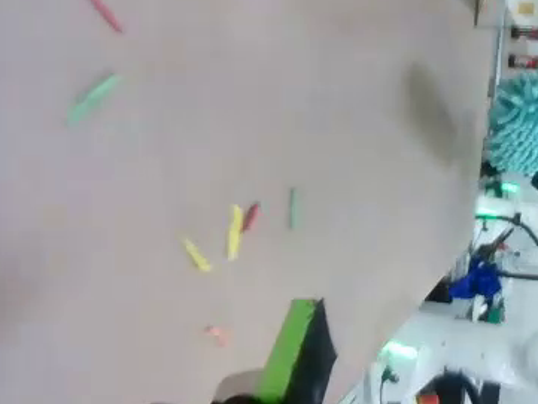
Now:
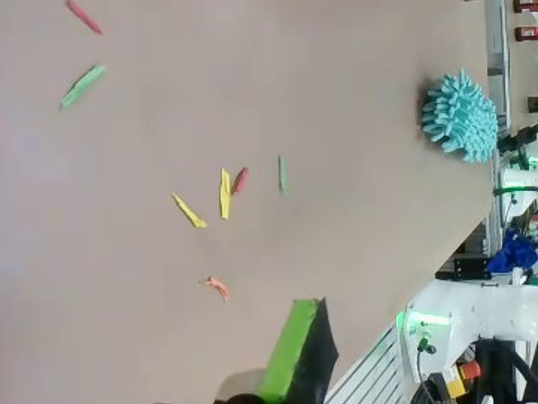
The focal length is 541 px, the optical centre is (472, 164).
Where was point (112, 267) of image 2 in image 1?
[106, 314]
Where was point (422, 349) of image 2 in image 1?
[386, 378]
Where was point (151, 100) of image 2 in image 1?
[168, 119]
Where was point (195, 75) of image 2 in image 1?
[219, 91]
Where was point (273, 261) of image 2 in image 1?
[273, 302]
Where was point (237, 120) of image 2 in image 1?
[256, 145]
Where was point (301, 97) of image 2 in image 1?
[321, 123]
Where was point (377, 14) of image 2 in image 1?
[403, 36]
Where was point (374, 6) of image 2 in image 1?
[401, 28]
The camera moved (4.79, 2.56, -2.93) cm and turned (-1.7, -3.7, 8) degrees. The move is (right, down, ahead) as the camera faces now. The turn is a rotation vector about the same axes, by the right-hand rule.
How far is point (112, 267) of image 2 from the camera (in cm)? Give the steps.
In image 1: (106, 314)
Lens distortion: too large to triangulate
Depth: about 22.3 cm
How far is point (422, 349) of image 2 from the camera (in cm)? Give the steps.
In image 1: (386, 378)
Lens distortion: too large to triangulate
Depth: about 95.3 cm
